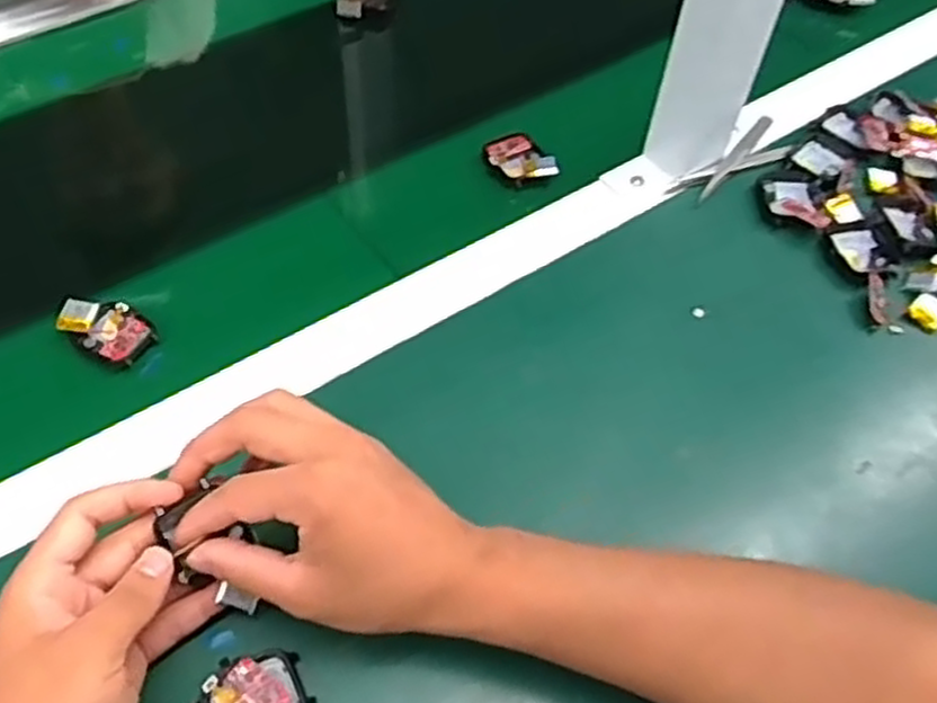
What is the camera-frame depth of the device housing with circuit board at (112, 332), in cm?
50.5
